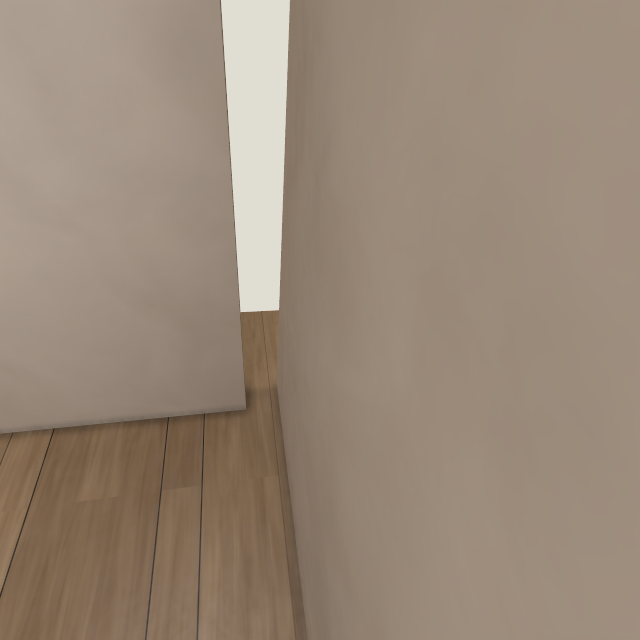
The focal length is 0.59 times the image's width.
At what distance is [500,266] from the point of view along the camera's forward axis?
18.7cm

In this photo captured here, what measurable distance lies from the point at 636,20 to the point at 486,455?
0.608 feet

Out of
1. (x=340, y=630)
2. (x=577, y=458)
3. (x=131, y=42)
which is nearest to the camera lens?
(x=577, y=458)

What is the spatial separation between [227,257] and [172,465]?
31.35 inches

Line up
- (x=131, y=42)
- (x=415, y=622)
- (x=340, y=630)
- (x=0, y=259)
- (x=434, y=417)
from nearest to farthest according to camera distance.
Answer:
1. (x=434, y=417)
2. (x=415, y=622)
3. (x=340, y=630)
4. (x=131, y=42)
5. (x=0, y=259)

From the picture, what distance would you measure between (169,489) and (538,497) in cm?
135.8

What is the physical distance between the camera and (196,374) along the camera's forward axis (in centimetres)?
132.0

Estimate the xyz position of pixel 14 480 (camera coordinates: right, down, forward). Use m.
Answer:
(-0.992, 0.521, 1.262)

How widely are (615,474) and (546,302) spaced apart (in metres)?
0.066

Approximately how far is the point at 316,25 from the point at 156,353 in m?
0.986

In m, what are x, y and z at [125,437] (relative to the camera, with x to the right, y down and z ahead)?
(-0.701, 0.423, 1.400)

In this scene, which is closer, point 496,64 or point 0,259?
point 496,64

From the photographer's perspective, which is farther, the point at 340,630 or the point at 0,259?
the point at 0,259

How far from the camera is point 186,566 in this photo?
3.751 ft

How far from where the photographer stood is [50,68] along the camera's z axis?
0.666 meters

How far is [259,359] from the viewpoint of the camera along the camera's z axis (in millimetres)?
1709

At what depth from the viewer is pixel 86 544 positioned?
1157 millimetres

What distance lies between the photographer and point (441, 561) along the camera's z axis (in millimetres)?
263

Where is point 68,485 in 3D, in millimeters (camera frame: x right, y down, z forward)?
(-820, 540, 1267)

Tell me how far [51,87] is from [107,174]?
0.543 ft

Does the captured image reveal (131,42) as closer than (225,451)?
Yes

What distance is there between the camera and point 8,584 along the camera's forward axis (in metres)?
1.073

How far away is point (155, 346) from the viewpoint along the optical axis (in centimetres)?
119.0
